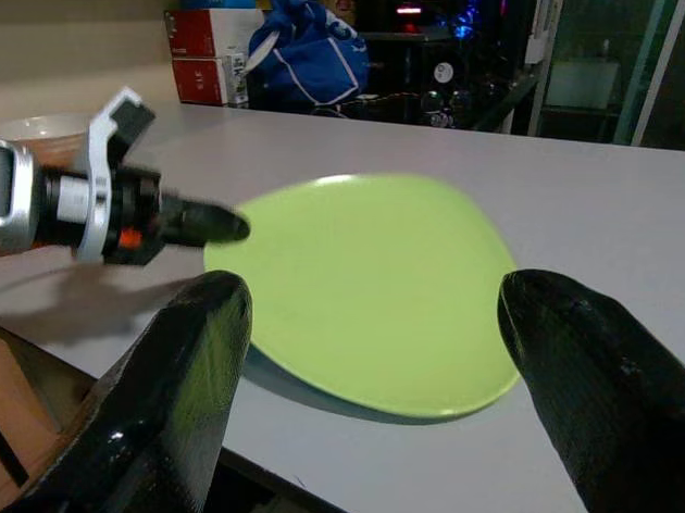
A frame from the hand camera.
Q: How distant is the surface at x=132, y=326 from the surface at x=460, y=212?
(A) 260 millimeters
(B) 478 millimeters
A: (A)
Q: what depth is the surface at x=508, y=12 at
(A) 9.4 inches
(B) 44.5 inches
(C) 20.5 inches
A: (B)
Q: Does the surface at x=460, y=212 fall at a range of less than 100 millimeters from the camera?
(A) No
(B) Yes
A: (A)
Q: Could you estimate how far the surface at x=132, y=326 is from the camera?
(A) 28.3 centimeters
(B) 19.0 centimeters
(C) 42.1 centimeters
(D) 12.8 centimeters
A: (A)
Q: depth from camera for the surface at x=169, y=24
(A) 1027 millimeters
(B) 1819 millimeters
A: (A)
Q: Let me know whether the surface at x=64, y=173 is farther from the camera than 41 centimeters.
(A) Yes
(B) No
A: (B)
